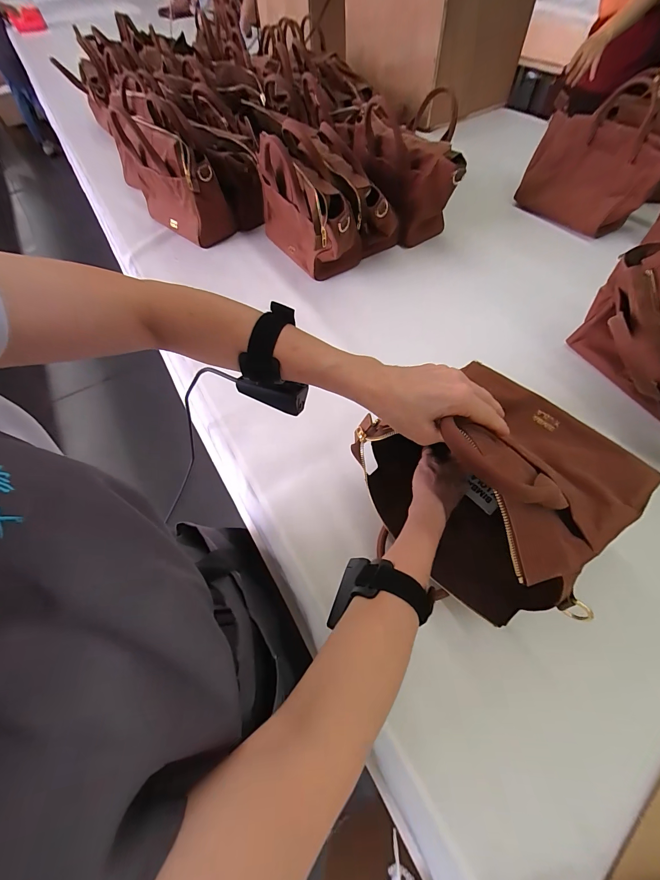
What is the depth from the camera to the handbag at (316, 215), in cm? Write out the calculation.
Opposite edges: (257, 163), (361, 260)
True size across the line of sight ≈ 29.9 cm
Size in pixels = √((361 - 257)² + (260 - 163)²) = 142 px
Focal length ≈ 340 px
Distance from the camera = focal length · true size / size in pixels = 340 · 29.9 / 142 = 71.6 cm
